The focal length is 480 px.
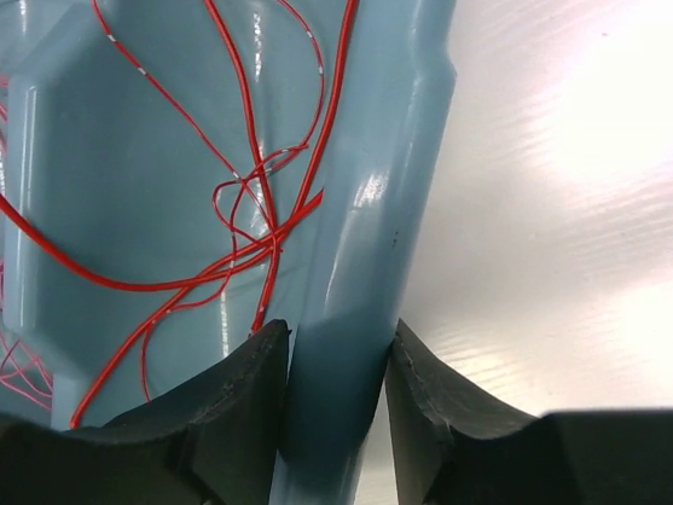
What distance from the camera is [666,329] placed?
0.582 feet

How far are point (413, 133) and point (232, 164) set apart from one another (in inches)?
5.13

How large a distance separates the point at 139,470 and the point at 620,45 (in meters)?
0.201

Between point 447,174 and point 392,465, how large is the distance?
136 mm

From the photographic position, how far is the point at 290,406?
0.418ft

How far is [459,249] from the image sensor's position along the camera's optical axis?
0.199m

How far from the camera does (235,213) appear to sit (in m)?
0.222

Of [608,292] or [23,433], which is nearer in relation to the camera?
[23,433]

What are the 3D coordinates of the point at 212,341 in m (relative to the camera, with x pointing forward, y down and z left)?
(0.236, 0.044, 0.061)

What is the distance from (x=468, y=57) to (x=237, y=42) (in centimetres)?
9.7

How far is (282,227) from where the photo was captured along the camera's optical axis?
215 mm

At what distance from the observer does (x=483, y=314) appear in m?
0.199

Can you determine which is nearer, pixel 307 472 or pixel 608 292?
pixel 307 472

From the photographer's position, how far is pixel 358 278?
11.5cm

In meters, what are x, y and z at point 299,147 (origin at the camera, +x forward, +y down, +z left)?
(0.207, -0.045, 0.016)

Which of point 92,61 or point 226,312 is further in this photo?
point 226,312

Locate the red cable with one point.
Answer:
[274, 236]

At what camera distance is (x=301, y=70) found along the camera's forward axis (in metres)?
0.201
